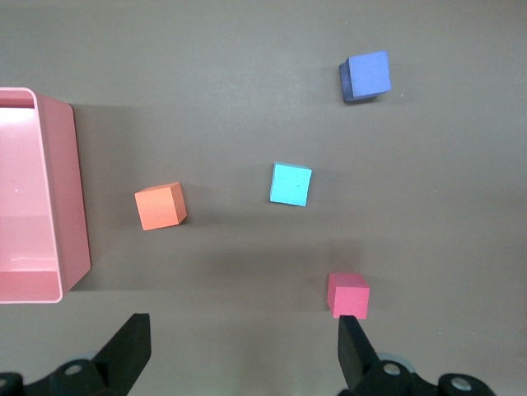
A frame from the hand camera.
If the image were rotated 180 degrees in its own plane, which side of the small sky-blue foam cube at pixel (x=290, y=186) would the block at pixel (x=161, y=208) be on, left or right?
right
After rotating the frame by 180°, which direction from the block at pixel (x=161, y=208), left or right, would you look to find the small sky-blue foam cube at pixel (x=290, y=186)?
left
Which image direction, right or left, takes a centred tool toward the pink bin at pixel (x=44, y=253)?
left
